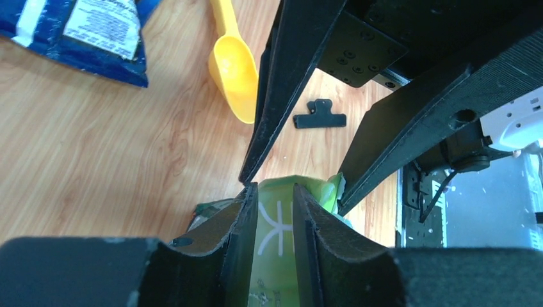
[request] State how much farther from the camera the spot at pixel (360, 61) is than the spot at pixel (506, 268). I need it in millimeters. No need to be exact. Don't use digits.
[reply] One hundred nine millimetres.
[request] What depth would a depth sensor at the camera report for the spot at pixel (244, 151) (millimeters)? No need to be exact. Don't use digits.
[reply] Three hundred sixty-four millimetres.
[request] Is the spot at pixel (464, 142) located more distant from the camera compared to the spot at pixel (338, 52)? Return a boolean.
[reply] True
